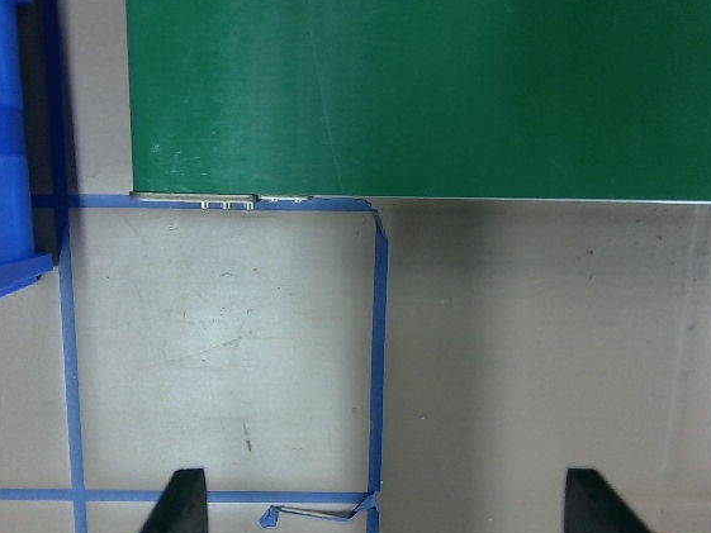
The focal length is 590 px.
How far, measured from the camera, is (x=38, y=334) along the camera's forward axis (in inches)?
17.58

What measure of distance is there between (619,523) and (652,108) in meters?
0.314

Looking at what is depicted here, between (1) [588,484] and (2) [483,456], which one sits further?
(2) [483,456]

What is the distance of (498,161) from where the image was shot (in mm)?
364

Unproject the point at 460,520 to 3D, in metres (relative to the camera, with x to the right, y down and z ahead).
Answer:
(0.086, 0.210, 0.483)

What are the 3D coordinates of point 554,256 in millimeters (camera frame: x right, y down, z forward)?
(152, -8, 452)

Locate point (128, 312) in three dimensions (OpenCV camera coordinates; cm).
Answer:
(-17.3, 3.5, 44.7)

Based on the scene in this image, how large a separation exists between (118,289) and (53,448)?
0.142 metres

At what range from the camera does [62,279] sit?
44.1 cm

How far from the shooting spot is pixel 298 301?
0.450m

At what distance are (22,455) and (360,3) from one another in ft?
1.387

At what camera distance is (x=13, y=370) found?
45.0 centimetres

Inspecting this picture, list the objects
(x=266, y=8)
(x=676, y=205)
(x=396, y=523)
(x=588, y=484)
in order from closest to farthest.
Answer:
(x=588, y=484) < (x=266, y=8) < (x=676, y=205) < (x=396, y=523)

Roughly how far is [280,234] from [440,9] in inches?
7.49

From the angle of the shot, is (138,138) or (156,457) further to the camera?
(156,457)

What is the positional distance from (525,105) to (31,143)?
0.346 metres

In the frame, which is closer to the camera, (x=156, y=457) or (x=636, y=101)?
(x=636, y=101)

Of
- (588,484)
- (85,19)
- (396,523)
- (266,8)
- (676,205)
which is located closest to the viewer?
(588,484)

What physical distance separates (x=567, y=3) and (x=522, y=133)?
80 mm

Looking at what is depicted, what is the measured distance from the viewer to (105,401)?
1.500ft

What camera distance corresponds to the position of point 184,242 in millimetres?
440

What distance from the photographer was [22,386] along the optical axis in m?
0.453

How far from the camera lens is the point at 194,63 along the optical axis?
351mm
